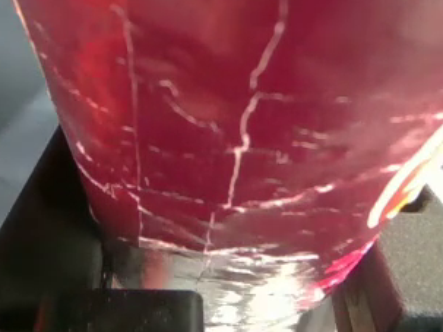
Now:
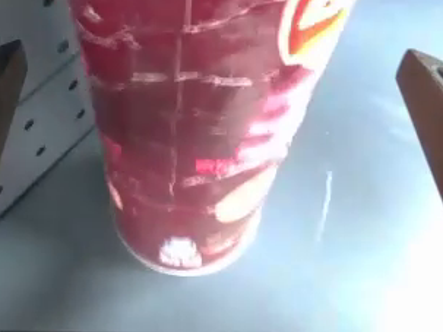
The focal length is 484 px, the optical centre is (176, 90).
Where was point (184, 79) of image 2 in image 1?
moved
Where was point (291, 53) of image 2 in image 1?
moved
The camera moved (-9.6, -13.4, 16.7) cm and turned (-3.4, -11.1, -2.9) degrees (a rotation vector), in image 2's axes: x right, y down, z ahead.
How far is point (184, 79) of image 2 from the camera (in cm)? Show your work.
Match in image 1: it moved, so can't triangulate
Estimated depth ≈ 8.3 cm
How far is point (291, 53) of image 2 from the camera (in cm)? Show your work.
Match in image 1: it moved, so can't triangulate
Estimated depth ≈ 8.1 cm
